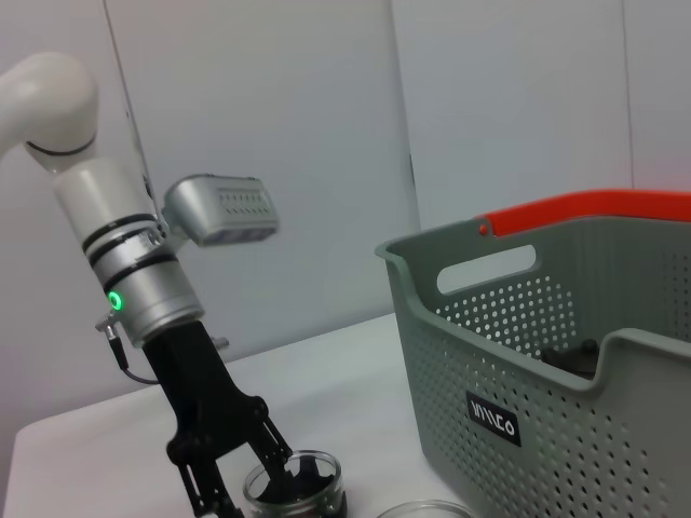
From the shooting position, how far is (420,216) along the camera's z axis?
99.2 cm

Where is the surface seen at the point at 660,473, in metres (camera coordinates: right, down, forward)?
(0.144, 0.100, 0.309)

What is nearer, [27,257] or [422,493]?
[422,493]

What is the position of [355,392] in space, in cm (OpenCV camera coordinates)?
(0.4, 15.0, 74.6)

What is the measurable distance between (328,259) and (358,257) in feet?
0.156

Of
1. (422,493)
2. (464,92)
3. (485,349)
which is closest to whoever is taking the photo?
(485,349)

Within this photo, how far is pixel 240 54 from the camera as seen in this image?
86.0 cm

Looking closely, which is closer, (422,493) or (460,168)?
(422,493)

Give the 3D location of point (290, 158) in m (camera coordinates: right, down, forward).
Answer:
(-0.085, -0.144, 0.913)

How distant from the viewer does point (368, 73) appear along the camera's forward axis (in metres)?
0.927

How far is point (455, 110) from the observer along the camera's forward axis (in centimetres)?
84.5

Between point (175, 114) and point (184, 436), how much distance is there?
49.9 centimetres

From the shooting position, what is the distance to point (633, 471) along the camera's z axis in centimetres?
32.4

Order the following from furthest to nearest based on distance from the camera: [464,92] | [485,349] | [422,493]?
[464,92], [422,493], [485,349]

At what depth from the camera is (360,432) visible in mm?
658

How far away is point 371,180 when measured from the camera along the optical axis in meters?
0.962

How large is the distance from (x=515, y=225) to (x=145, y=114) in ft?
1.625

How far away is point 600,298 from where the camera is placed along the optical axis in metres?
0.638

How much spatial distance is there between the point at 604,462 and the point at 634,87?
382mm

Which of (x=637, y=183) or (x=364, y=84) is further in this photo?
(x=364, y=84)

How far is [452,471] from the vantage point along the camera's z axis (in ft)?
1.693

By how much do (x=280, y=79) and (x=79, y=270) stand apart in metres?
0.364

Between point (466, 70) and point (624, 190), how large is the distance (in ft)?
0.931
